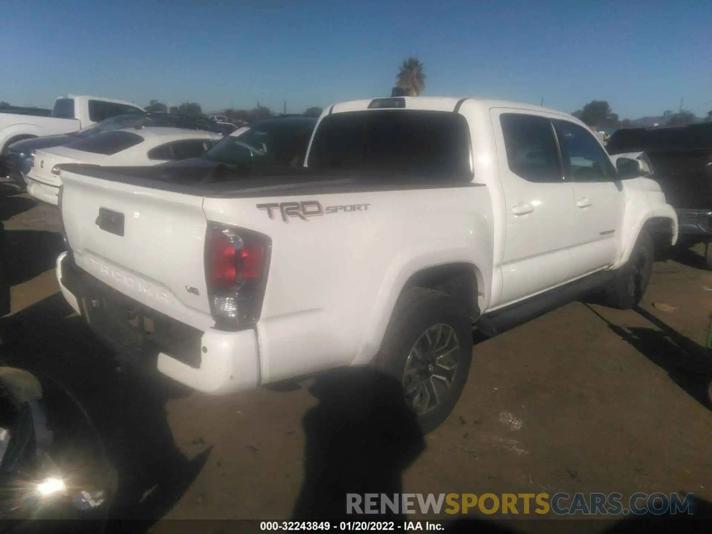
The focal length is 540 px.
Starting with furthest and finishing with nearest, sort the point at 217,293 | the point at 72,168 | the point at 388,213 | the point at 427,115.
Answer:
the point at 427,115 > the point at 72,168 > the point at 388,213 > the point at 217,293

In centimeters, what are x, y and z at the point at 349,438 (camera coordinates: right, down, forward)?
(-4, 104, 326)

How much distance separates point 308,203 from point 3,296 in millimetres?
3506

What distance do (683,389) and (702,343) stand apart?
127 cm

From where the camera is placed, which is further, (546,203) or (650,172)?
(650,172)

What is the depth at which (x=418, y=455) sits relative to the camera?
123 inches

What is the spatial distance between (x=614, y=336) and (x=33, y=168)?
27.3 feet

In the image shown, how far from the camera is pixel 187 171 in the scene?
370 cm

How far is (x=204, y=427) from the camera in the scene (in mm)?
3297

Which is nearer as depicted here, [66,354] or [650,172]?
[66,354]

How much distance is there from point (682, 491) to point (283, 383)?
88.8 inches

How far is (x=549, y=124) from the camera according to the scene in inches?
164

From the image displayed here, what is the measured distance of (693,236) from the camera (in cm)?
740

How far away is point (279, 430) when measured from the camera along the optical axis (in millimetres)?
3311

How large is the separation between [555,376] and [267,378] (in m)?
2.73

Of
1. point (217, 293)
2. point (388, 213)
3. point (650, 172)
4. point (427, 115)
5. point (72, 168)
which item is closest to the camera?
point (217, 293)

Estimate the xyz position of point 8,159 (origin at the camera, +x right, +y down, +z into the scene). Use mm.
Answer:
(-6380, -1972, 9852)

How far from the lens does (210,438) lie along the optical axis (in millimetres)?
3189

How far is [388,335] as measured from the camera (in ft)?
9.38

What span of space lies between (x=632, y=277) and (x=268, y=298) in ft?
14.8

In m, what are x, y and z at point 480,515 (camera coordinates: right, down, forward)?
(0.63, 1.26, 2.72)

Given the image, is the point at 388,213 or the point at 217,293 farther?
the point at 388,213

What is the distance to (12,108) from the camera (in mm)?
14992
